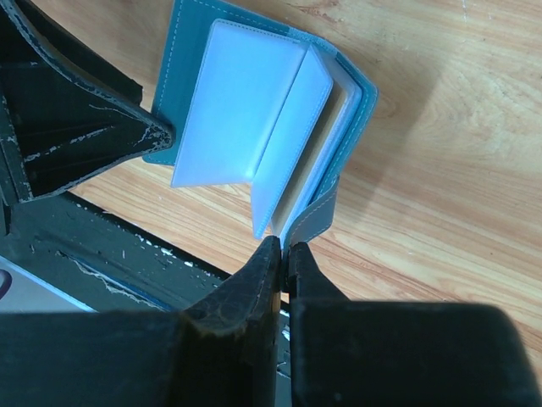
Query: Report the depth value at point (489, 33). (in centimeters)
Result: Estimated at 16.7 cm.
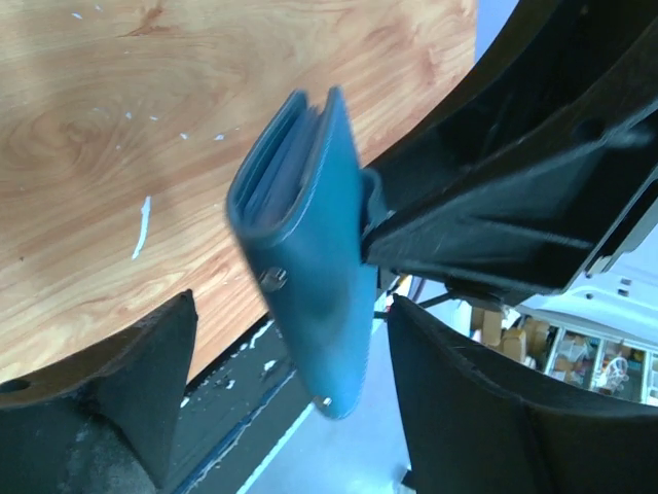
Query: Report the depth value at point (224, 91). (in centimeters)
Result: Estimated at 25.5 cm.
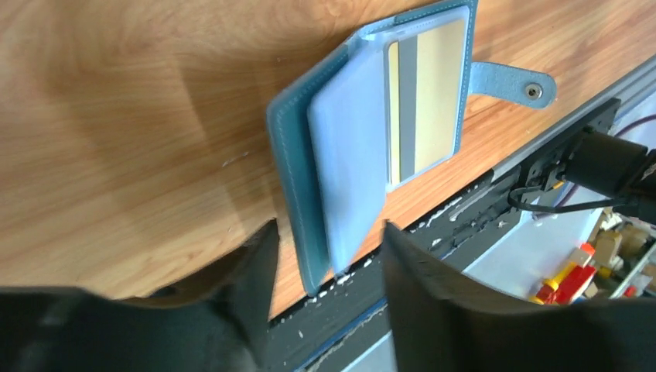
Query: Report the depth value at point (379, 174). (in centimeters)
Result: Estimated at 17.7 cm.
